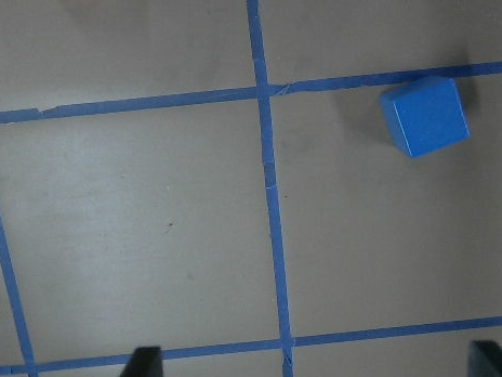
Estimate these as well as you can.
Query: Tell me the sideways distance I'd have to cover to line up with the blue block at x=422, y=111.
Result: right 10.0 centimeters
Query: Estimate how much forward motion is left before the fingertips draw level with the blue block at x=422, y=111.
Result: 23.1 centimeters
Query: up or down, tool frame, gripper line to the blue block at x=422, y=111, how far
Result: up 8.5 centimeters
